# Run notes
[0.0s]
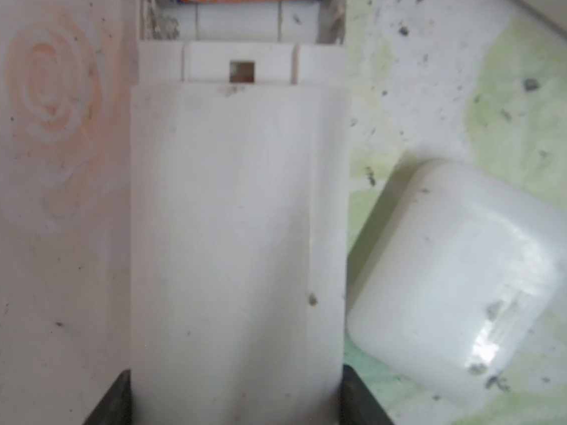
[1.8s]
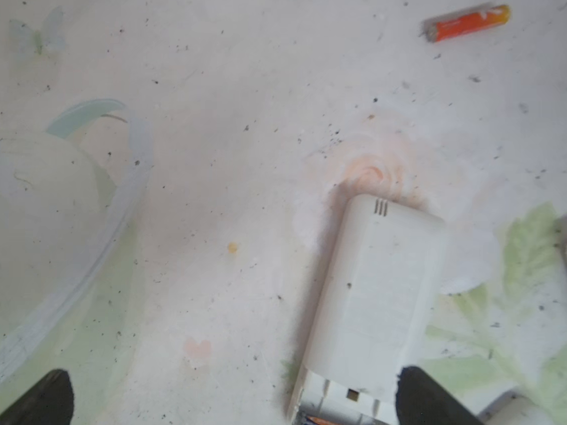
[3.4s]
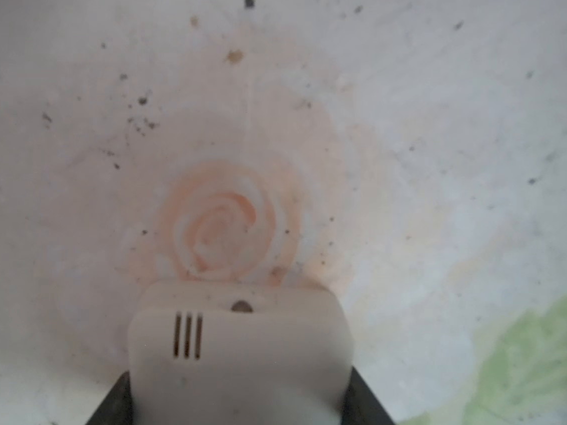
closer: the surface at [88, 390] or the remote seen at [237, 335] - The remote seen at [237, 335].
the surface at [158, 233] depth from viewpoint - 8.1 cm.
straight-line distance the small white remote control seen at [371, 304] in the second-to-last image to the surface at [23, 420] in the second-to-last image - 15.8 cm.
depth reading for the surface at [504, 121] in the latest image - 8.1 cm.
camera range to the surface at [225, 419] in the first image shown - 8.0 cm.
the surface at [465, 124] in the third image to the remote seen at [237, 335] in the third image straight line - 6.7 cm.
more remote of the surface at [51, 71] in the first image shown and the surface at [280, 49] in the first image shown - The surface at [51, 71] in the first image shown.
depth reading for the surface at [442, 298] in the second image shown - 20.7 cm.
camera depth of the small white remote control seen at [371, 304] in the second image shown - 18.9 cm.
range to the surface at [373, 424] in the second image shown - 19.6 cm.
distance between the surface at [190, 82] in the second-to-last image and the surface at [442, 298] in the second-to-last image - 19.3 cm.
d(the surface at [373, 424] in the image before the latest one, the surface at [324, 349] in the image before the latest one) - 4.8 cm.
